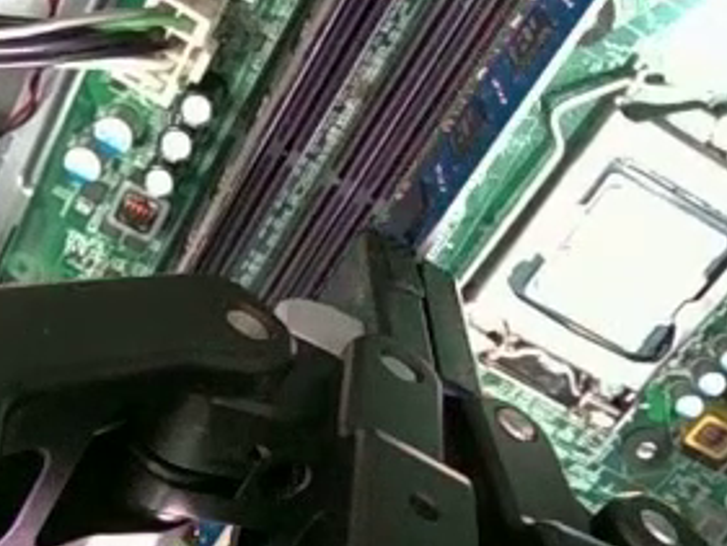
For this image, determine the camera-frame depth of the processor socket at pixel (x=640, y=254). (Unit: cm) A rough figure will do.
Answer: 22 centimetres.
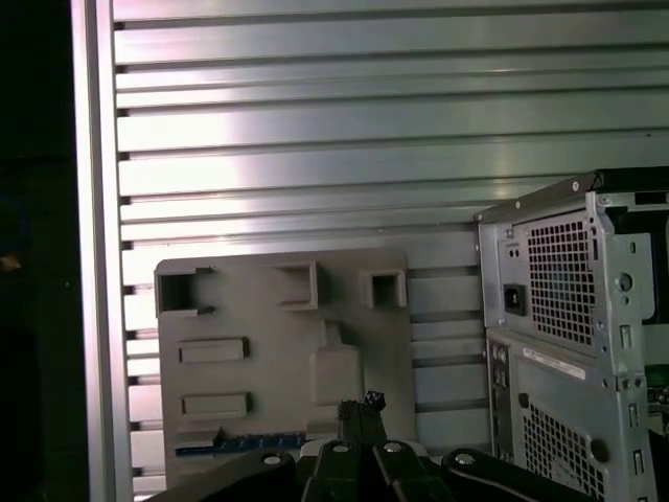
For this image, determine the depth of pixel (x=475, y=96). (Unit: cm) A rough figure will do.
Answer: 37 centimetres.
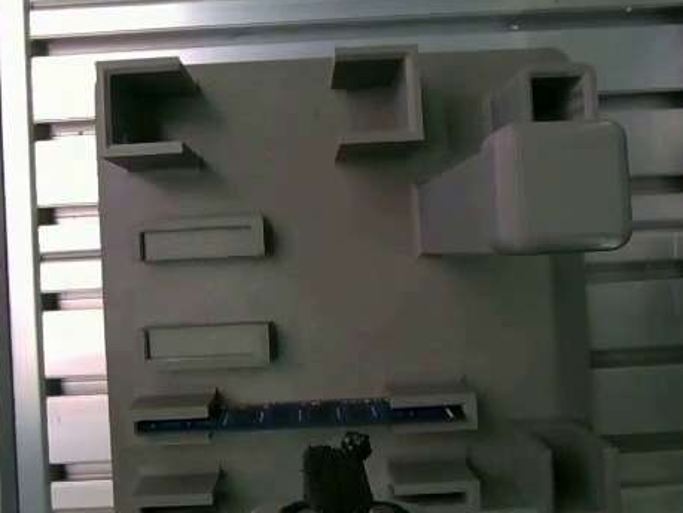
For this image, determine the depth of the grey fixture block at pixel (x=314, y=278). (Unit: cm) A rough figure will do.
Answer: 26 centimetres.
